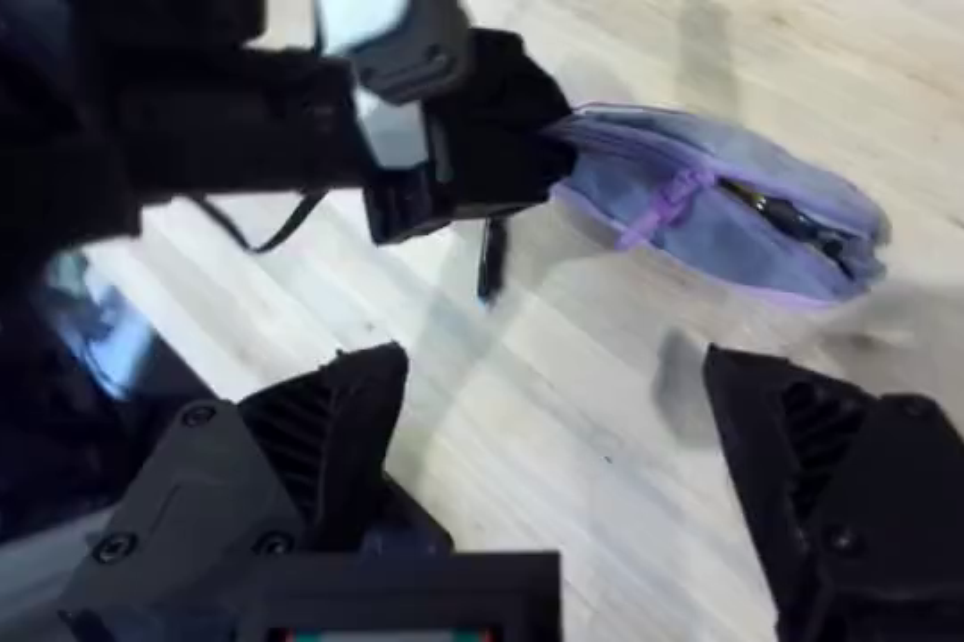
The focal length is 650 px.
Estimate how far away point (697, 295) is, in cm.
43.2
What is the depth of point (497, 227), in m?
0.492
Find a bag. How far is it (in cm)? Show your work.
Position in the image: (698, 189)
Edges: (579, 155), (873, 251)
Size in the image = sqrt((873 - 579)^2 + (251 - 155)^2) = 309 px
Actual size ≈ 17.0 cm
Distance = focal length * actual size / size in the image = 650 * 17.0 / 309 = 35.8 cm
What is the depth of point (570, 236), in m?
0.472
